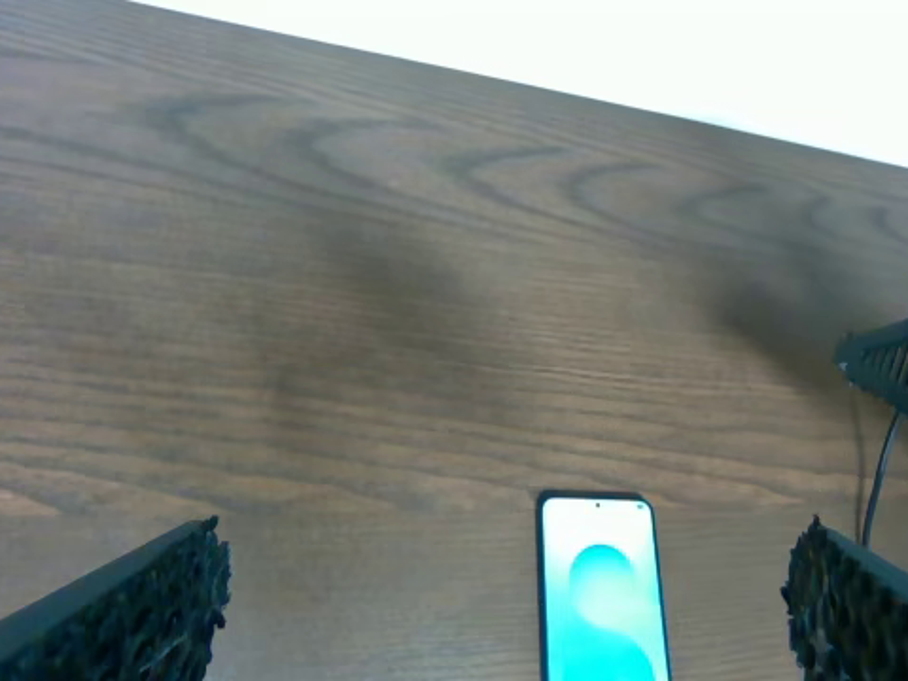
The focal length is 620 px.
If I want the fingers aimed exactly at the phone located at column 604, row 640, how do I shift them without going forward (centimeters)? Positive means right and down. -> [5.1, 23.1]
Tell me the along-axis distance from the gripper's tips to the phone. Report lengths in centimeters. -> 16.5
